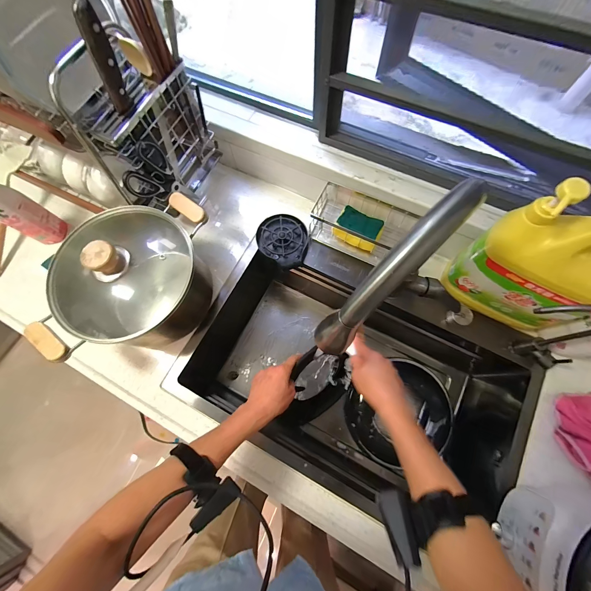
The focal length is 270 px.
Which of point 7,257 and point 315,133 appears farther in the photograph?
point 7,257

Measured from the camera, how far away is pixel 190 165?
2.169 ft

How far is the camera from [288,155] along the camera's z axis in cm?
57.9

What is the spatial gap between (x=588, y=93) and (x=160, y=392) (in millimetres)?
2936

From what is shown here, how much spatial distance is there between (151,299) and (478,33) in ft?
9.228

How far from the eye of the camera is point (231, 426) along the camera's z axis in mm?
414

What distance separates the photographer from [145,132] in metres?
0.469

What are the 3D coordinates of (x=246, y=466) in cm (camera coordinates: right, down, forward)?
(-9.2, 32.1, 51.0)

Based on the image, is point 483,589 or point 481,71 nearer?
point 483,589

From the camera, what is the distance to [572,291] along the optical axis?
0.407m

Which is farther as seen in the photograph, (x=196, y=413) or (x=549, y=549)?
(x=196, y=413)

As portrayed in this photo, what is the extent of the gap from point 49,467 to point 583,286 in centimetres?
197.1

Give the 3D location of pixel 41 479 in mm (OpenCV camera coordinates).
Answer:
(-1176, 854, 1262)

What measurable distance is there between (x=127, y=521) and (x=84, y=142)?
54.0cm

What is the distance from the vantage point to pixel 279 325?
804 mm

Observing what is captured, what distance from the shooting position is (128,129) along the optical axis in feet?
1.456

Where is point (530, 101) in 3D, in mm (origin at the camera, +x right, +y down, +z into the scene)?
(1705, -1405, 1975)

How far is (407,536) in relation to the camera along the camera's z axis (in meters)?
0.303

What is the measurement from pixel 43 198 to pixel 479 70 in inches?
110.31

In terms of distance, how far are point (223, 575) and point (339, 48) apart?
86.5 centimetres

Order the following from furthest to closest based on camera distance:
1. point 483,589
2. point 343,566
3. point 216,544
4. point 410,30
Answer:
1. point 343,566
2. point 216,544
3. point 410,30
4. point 483,589

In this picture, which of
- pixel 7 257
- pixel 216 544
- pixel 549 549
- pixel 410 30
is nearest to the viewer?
pixel 549 549

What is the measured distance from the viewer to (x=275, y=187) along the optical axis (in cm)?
74.3
